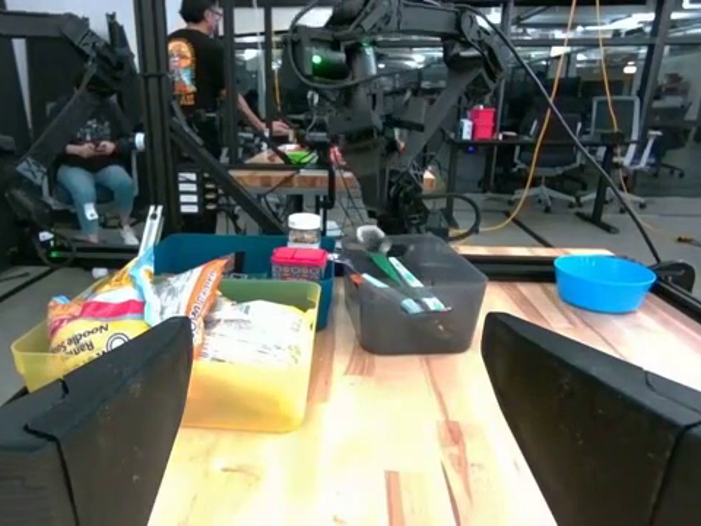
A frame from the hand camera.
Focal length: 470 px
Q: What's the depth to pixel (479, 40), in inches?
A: 28.3
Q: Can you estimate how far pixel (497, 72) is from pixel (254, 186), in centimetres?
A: 117.1
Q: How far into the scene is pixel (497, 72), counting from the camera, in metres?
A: 0.744
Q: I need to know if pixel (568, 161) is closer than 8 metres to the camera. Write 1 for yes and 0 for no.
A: 1
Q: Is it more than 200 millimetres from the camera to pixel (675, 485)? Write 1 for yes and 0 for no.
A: 0
